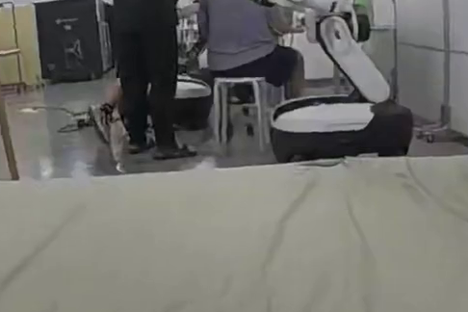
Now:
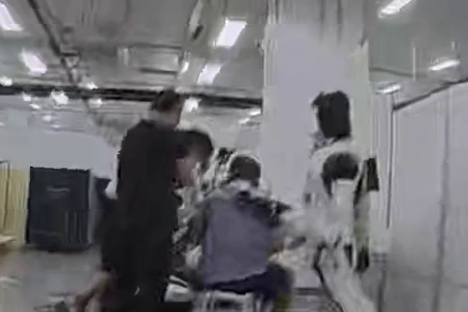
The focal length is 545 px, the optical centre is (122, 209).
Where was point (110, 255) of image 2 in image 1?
[121, 65]
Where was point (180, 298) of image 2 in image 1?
[195, 94]
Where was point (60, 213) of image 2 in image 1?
[72, 43]
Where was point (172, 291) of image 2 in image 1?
[185, 87]
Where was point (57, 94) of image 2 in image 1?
out of view
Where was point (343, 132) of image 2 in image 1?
out of view
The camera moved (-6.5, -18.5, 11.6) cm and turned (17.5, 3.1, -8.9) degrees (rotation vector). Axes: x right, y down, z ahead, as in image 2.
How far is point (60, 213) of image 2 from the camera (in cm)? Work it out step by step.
Match in image 1: (72, 43)
Lens distortion: too large to triangulate
Depth by eye ≈ 832.0 cm
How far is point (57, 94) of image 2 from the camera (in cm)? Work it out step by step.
Match in image 1: out of view, so can't triangulate
Depth by eye ≈ 839.5 cm
